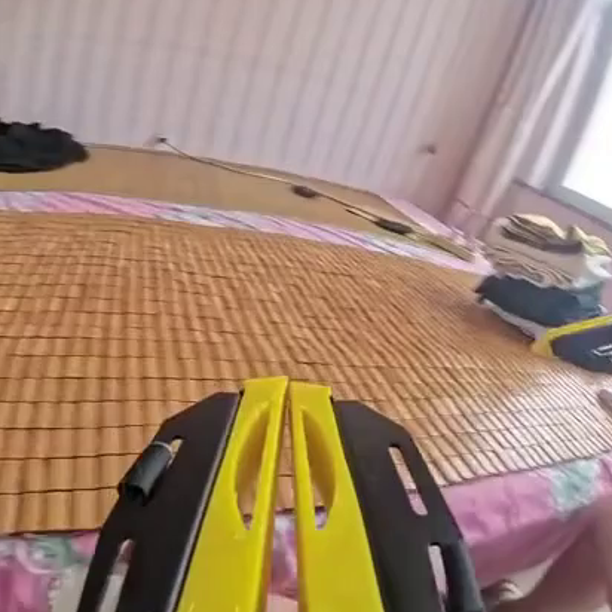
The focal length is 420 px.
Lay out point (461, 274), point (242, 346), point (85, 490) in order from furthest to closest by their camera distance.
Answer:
point (461, 274) → point (242, 346) → point (85, 490)

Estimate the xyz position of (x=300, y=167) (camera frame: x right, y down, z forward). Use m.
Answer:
(-0.026, -0.815, 2.416)

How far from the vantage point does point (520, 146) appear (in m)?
2.366

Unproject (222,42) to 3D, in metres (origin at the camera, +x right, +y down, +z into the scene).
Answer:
(-0.401, -1.345, 1.899)

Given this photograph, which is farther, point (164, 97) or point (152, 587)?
point (164, 97)

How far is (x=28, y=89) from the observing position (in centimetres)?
165.7

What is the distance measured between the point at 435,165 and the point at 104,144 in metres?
2.005

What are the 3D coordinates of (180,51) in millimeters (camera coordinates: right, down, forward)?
(-596, -1284, 1850)

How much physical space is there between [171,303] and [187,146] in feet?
5.615

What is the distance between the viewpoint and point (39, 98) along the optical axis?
5.577ft

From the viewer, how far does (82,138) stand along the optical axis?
1.894 metres

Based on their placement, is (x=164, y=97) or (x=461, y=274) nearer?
(x=461, y=274)

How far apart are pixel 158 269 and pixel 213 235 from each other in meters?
0.299

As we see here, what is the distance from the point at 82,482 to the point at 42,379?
17.3cm

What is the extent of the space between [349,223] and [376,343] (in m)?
0.938

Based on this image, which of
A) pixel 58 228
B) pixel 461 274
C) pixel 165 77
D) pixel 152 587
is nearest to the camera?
pixel 152 587

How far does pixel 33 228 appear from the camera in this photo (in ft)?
2.791

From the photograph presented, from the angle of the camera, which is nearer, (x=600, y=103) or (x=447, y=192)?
(x=600, y=103)

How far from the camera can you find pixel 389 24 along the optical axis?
6.857 ft

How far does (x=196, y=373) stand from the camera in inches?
21.67

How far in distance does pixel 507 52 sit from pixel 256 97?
1.667m

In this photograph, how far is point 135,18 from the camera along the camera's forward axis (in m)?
1.682

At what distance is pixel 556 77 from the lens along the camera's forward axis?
2.079 m
